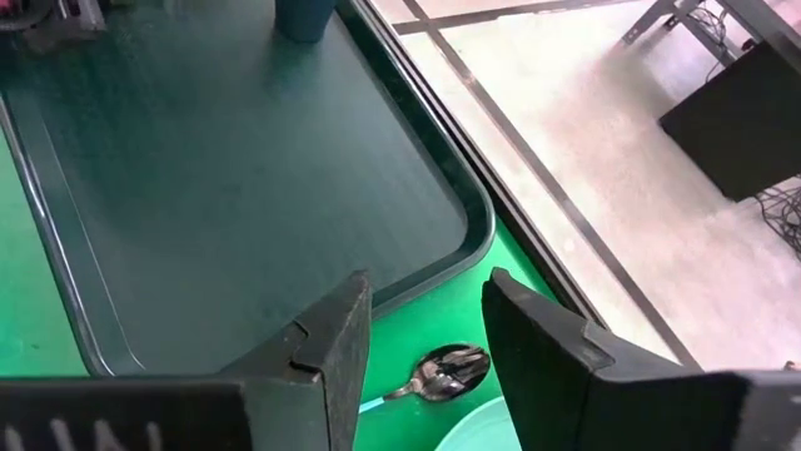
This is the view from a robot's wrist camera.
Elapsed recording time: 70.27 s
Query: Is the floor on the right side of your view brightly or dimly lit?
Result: The floor on the right is brightly lit, looking pale and washed out in places.
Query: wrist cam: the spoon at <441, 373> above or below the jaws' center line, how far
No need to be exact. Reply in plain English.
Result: You need 17 centimetres down.
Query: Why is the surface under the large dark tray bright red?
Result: The surface under the tray isn't red; it is bright green.
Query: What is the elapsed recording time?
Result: The elapsed recording time is 70.27 s.
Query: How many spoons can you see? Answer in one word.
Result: One
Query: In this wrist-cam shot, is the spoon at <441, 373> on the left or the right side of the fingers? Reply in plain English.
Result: Looks like right.
